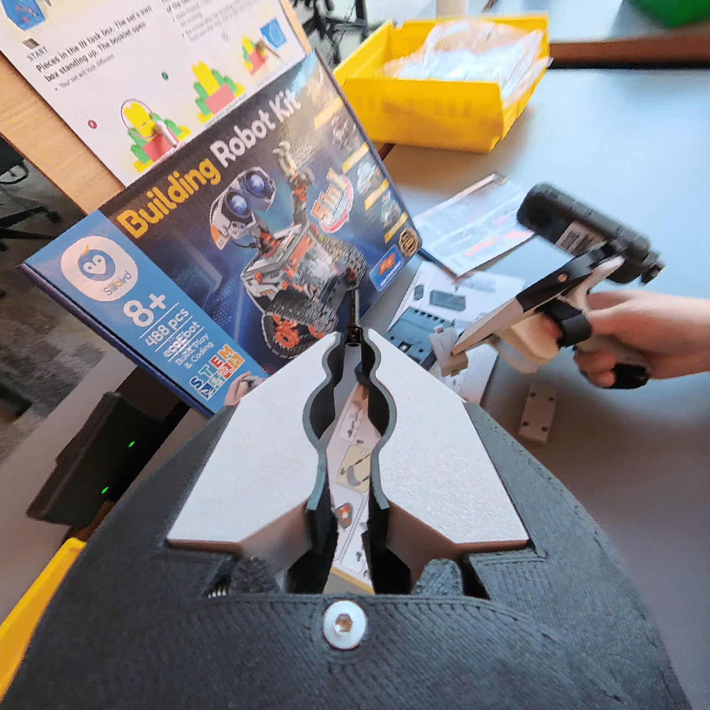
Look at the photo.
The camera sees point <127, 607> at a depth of 54 mm.
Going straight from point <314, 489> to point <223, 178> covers 319 mm.
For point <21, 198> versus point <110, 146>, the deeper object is point <21, 198>.
